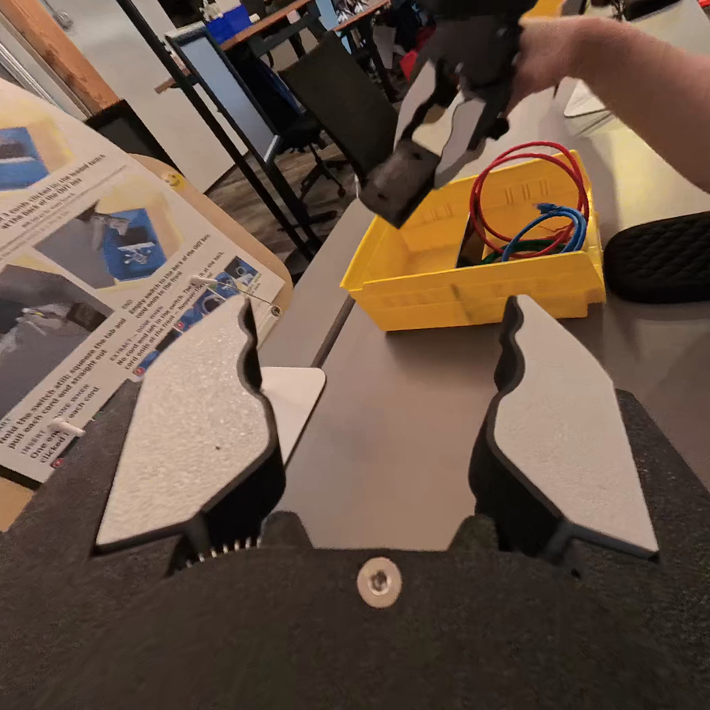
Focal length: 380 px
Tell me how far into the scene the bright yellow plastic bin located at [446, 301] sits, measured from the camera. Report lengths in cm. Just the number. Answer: 44.4
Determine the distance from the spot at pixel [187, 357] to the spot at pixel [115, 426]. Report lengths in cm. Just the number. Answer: 2.2
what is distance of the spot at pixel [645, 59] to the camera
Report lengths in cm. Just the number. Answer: 28.5
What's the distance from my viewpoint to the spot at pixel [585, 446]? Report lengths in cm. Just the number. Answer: 7.2
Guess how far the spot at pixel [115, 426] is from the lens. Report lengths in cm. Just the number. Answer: 8.1
